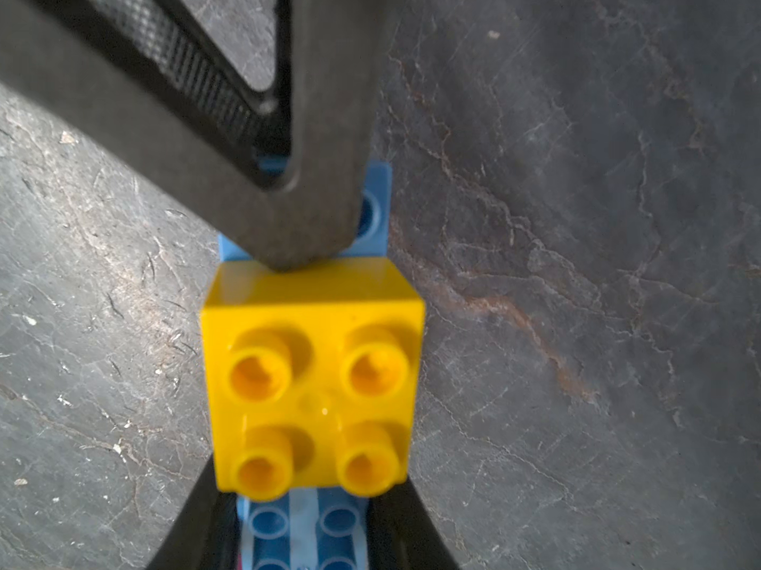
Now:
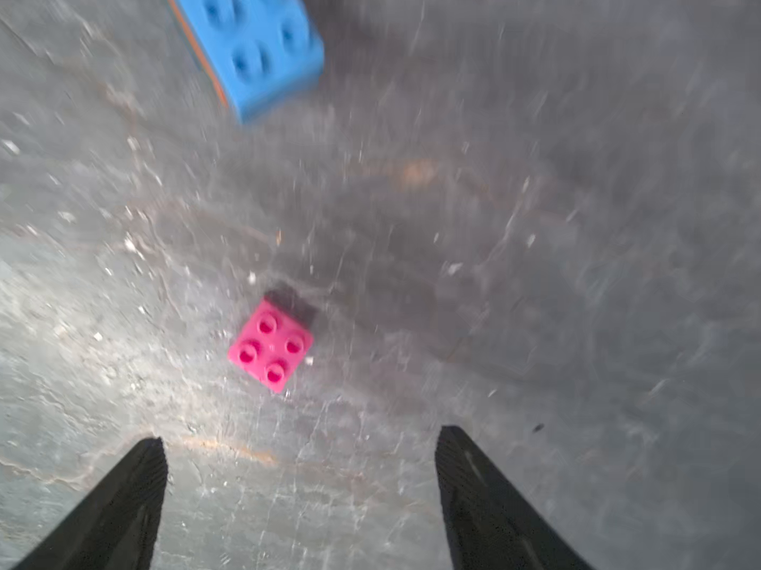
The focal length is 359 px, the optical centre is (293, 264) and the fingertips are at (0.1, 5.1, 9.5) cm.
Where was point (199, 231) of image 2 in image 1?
[188, 465]
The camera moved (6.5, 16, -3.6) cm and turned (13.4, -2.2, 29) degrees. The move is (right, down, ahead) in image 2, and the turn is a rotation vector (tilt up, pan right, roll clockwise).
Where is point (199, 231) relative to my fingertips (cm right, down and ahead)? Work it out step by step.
In image 1: (188, 465)
Lens distortion: small
Without the rotation = (188, 465) rotated by (-13.4, 2.2, -29) degrees = (338, 620)
Parallax in y = 620 - 231 = 389 px
Pixels from centre = 620 - 264 = 356 px
Depth = (focal length × move down - pixels from centre × move ahead) / parallax = (359 × 16 - 356 × (-3.6)) / 389 = (5744 - (-1281.6)) / 389 = 7025.6 / 389 = 18.1 cm
Right of the camera ≈ -4.7 cm
Down from the camera ≈ -1.5 cm
Offset = (right, down, depth) - fingertips = (-4.7, -1.5, 18.1) - (0.1, 5.1, 9.5) = (-4.8, -6.6, 8.6) cm
Between the fingers? no
